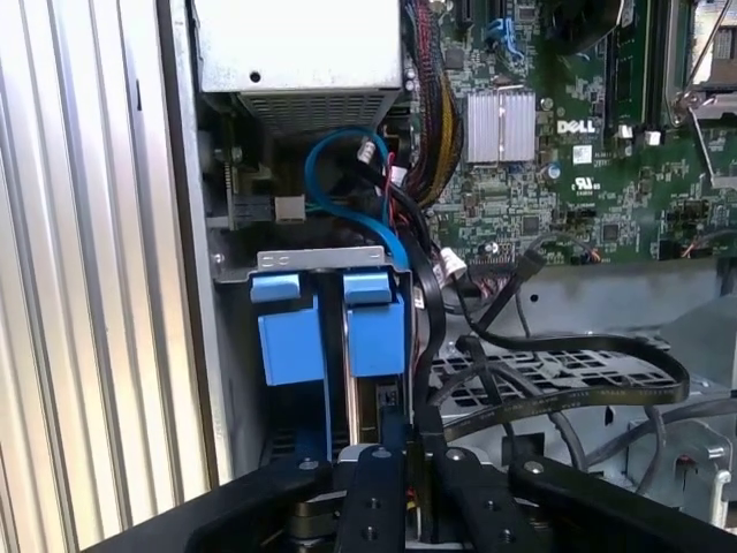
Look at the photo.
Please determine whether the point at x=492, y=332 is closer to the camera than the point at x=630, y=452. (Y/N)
N

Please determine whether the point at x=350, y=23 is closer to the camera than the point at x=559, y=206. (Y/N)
Y

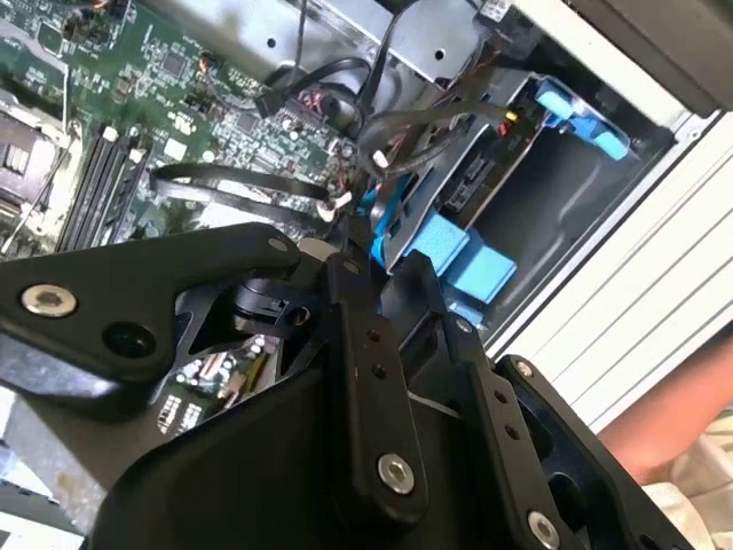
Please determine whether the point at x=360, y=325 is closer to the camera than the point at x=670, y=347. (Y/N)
Y

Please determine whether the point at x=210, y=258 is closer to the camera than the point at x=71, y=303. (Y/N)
N

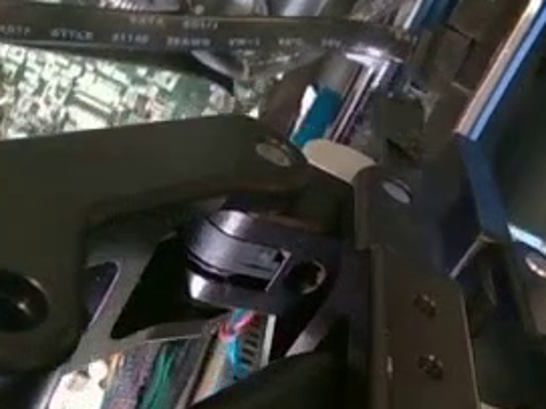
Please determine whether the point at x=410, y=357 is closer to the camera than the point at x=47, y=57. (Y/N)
Y

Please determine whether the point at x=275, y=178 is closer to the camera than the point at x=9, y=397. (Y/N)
N

